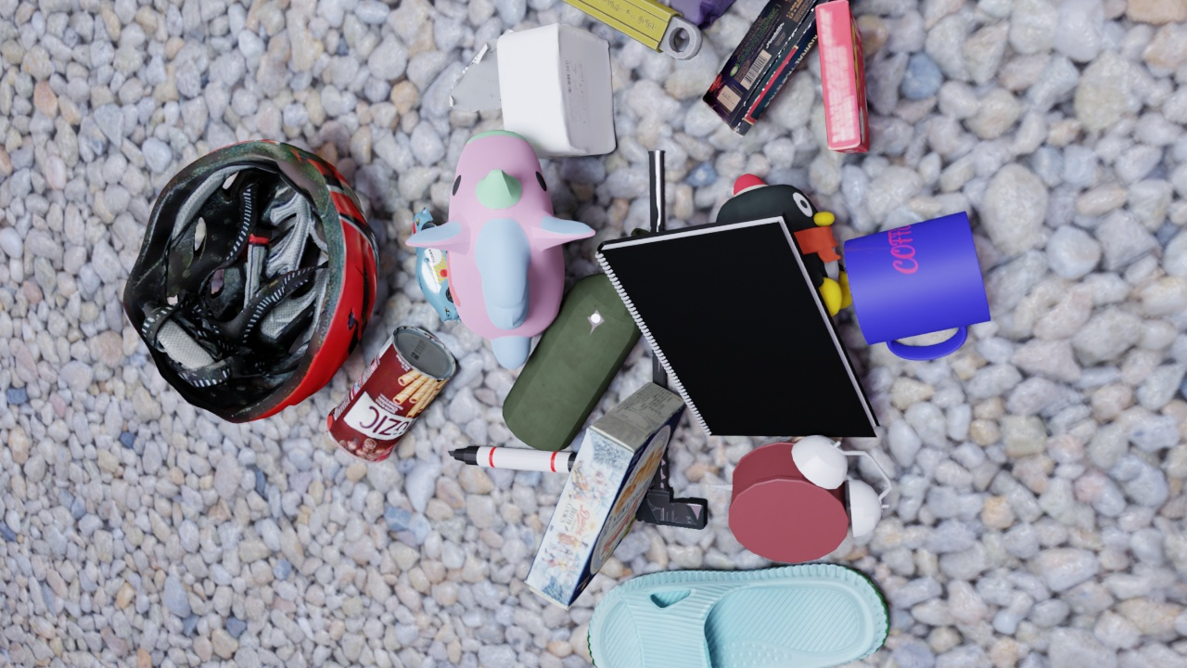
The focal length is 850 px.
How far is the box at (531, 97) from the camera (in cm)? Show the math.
Edges: (450, 93), (612, 93)
Actual size ≈ 13.1 cm
Size in the image = 612 − 450 = 162 px
Depth = focal length × actual size ÷ size in the image = 850 × 13.1 ÷ 162 = 68.7 cm
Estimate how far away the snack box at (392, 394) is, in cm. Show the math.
Edges: (436, 337), (347, 451)
Actual size ≈ 13.8 cm
Size in the image = √((436 − 347)² + (451 − 337)²) = 145 px
Depth = focal length × actual size ÷ size in the image = 850 × 13.8 ÷ 145 = 80.9 cm
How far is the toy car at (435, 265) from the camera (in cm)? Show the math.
Edges: (423, 208), (445, 321)
Actual size ≈ 10.5 cm
Size in the image = √((445 − 423)² + (321 − 208)²) = 115 px
Depth = focal length × actual size ÷ size in the image = 850 × 10.5 ÷ 115 = 77.6 cm
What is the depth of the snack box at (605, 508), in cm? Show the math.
Edges: (653, 382), (551, 602)
Actual size ≈ 19.4 cm
Size in the image = √((653 − 551)² + (602 − 382)²) = 242 px
Depth = focal length × actual size ÷ size in the image = 850 × 19.4 ÷ 242 = 68.1 cm
